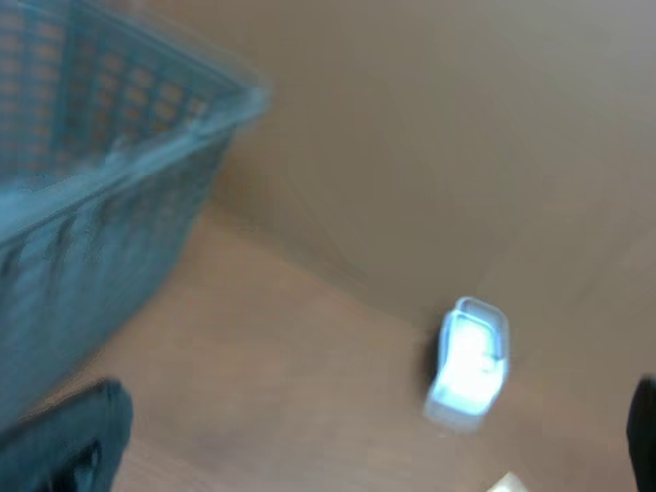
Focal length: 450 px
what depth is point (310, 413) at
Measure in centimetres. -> 52.1
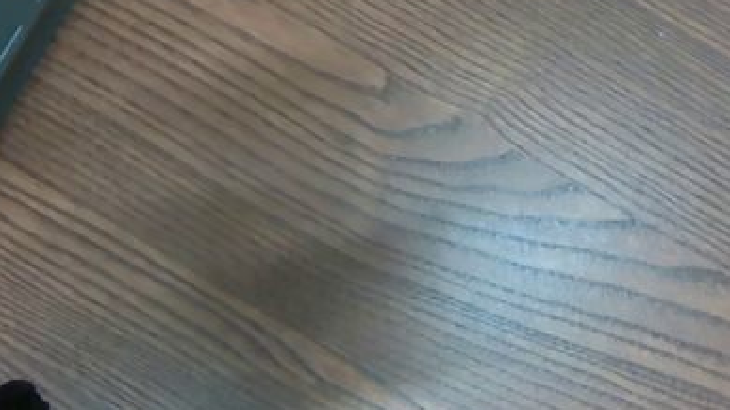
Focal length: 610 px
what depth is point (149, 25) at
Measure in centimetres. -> 28.7
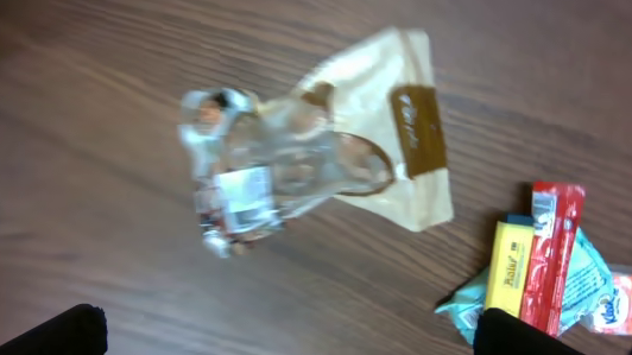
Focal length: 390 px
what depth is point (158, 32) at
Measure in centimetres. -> 32.0
